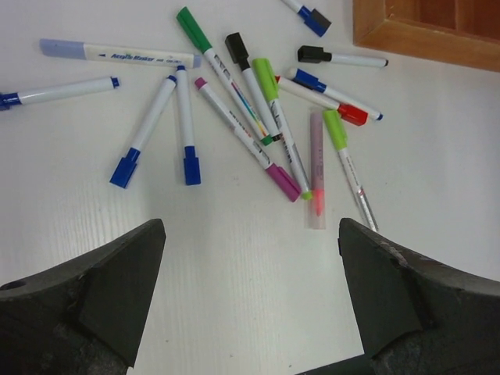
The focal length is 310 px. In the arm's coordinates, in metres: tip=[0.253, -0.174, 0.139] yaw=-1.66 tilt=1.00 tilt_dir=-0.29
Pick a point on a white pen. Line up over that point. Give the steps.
White pen: at (191, 162)
Going straight down, the gripper lands at: (209, 221)
Gap right in the image: about -0.017 m
Gap up in the image: about 0.050 m
Image right, in the arm's axes = (cos(yaw), sin(yaw)) = (cos(-1.66), sin(-1.66)) = (-0.089, -0.996)
Image up, in the arm's axes = (-sin(yaw), cos(yaw)) = (0.996, -0.089)
Move = gap right * image right + gap up * image up = -0.017 * (-0.089, -0.996) + 0.050 * (0.996, -0.089) = (0.051, 0.012) m
Goal = tip + move = (0.253, -0.174) + (0.051, 0.012) = (0.304, -0.162) m
Distance to move = sqrt(0.051^2 + 0.012^2) = 0.052 m
Lined up already (within 0.02 m)? 0.052 >= 0.02, so no
